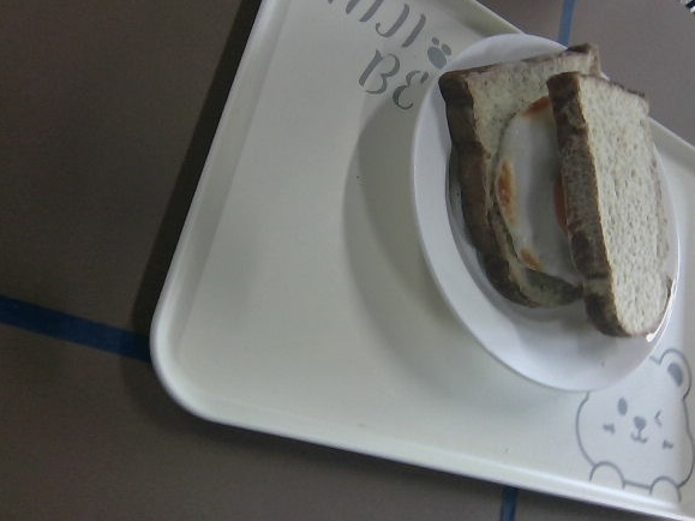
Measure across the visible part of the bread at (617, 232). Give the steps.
Real size ≈ 13.1 cm
Edges: (596, 77), (632, 335)
Size in pixels = √((632 − 596)² + (335 − 77)²) = 260 px
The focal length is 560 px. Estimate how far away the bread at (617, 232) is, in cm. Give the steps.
Distance from the camera = focal length × real size / size in pixels = 560 × 13.1 / 260 = 28.2 cm
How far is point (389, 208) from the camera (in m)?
0.29
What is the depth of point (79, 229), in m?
0.22
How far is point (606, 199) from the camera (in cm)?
27.7
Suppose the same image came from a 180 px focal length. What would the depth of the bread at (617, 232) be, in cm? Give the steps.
Distance from the camera = focal length × real size / size in pixels = 180 × 13.1 / 260 = 9.1 cm
